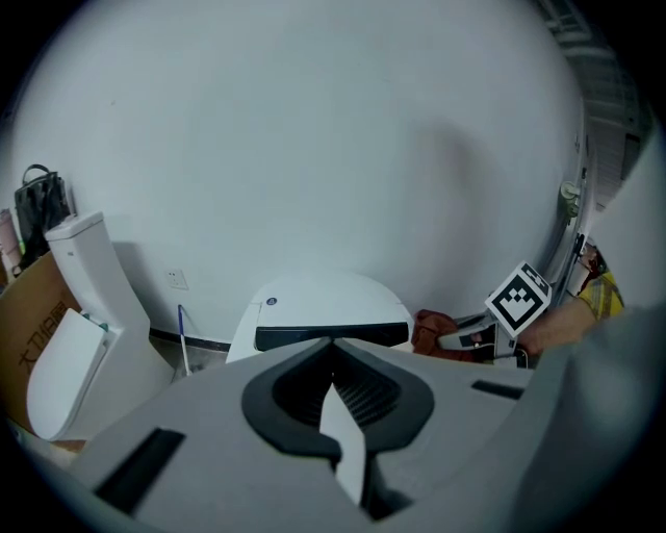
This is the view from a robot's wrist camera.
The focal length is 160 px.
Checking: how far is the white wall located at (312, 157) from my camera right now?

298 mm

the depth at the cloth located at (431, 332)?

249 mm

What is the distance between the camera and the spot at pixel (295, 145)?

279 mm

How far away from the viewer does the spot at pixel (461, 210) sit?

400 mm

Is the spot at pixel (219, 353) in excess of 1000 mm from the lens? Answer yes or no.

No

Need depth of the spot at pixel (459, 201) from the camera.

383 mm

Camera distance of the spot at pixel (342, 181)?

333 mm

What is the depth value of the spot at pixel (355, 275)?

448 mm

